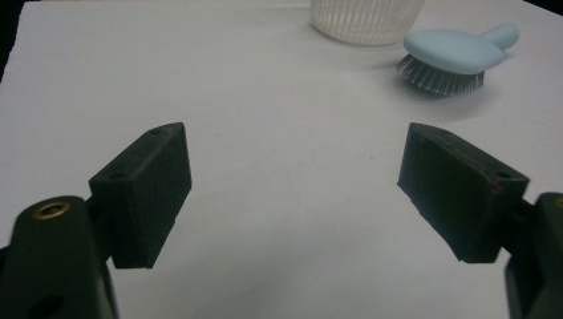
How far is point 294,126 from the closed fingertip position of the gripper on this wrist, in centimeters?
10.5

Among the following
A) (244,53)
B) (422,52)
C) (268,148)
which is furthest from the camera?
(244,53)

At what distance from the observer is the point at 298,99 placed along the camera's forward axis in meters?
0.238

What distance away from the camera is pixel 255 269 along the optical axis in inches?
5.26

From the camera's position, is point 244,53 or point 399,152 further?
point 244,53

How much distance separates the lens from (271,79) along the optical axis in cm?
25.5

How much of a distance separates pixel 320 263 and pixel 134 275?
8.4cm

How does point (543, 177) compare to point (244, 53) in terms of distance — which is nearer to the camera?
point (543, 177)

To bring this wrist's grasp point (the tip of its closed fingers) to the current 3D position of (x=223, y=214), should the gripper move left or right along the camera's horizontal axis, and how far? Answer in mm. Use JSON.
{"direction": "left", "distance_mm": 35}

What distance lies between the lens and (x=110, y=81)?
223 millimetres

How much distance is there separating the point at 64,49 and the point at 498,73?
1.444ft

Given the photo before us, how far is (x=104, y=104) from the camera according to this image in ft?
0.667

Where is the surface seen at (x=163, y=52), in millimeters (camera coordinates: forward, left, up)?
(265, 109, 99)

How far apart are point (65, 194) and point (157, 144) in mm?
100

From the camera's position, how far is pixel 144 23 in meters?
0.306

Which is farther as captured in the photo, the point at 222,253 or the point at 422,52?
the point at 422,52

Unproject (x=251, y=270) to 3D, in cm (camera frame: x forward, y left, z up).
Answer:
(13.3, 1.4, -5.1)

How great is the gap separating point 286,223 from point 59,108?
0.571ft

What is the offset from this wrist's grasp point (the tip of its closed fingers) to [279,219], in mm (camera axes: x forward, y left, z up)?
(46, 6, -37)

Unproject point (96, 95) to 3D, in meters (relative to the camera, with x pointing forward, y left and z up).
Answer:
(0.209, 0.136, 0.047)

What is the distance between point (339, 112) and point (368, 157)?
5.1 cm

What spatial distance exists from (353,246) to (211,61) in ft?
0.671

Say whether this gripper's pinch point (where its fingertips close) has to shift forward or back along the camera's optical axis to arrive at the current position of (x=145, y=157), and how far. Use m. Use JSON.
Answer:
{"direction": "back", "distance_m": 0.029}

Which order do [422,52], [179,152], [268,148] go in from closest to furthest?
[179,152]
[268,148]
[422,52]

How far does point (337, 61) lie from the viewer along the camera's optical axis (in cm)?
29.6

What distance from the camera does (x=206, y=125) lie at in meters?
0.199

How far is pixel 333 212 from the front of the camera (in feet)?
0.531
